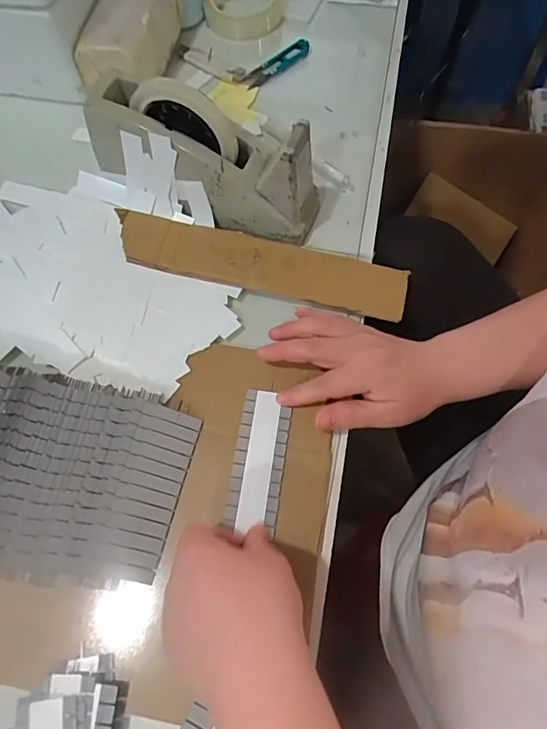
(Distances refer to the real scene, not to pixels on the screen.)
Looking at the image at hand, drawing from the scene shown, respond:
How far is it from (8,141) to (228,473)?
55.1 centimetres

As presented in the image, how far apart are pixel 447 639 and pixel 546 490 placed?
0.11 metres

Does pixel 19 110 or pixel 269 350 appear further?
pixel 19 110

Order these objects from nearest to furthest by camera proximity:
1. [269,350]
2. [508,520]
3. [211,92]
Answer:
[508,520] < [269,350] < [211,92]

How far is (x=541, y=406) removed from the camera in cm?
28.9

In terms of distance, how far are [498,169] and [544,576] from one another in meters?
0.91

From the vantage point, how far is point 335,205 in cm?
49.1

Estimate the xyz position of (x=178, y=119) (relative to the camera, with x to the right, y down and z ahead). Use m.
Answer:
(-0.084, -0.215, 0.409)

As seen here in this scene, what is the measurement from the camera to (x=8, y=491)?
0.32 metres

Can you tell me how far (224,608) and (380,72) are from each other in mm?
615

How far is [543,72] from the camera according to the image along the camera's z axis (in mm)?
1466

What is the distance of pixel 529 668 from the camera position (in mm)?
223

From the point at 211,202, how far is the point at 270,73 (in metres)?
0.25

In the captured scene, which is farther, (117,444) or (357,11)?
(357,11)

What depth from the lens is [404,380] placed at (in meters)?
0.35

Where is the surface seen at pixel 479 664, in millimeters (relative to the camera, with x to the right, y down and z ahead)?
(108, 158, 245)

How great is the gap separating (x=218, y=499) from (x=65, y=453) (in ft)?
0.39

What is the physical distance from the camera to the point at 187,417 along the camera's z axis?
1.245ft

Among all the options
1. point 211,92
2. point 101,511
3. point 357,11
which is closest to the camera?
point 101,511

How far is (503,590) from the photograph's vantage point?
25.5 cm

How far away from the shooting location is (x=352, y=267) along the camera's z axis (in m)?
0.43

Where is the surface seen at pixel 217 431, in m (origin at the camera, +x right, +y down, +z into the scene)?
(-0.046, 0.055, 0.385)

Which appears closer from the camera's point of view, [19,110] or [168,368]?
[168,368]
